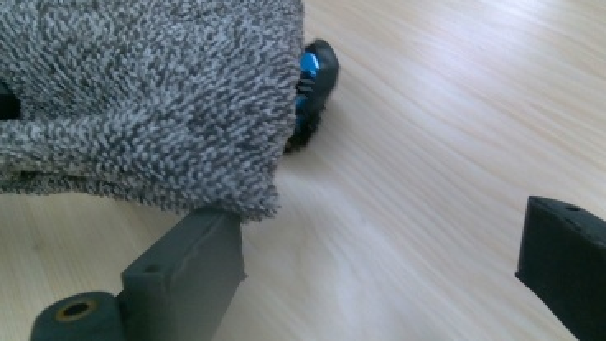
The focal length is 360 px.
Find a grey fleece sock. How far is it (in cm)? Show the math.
Pixel: (152, 81)
Edges: (22, 107), (293, 107)
Size in the image = 293 - 22 = 271 px
True size ≈ 7.0 cm
Distance from the camera = focal length × true size / size in the image = 360 × 7.0 / 271 = 9.3 cm
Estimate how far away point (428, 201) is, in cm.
18.9
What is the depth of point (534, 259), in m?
0.095
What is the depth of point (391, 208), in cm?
18.7
